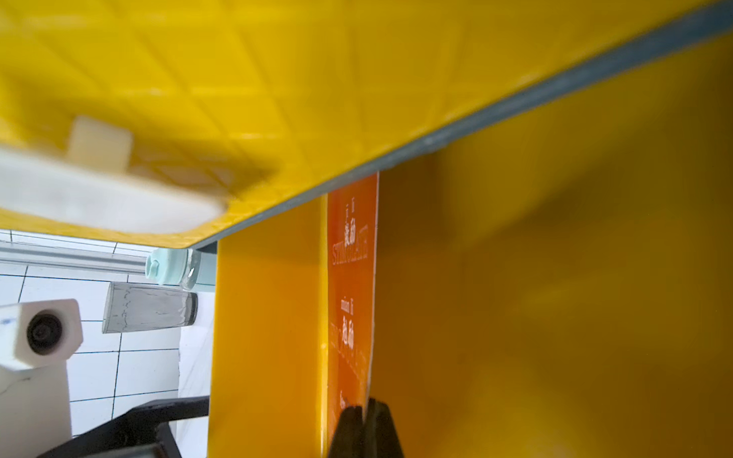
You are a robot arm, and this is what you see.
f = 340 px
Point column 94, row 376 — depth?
26.3 inches.
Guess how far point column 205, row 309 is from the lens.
23.9 inches.
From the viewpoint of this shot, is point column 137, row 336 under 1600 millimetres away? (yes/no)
Yes.
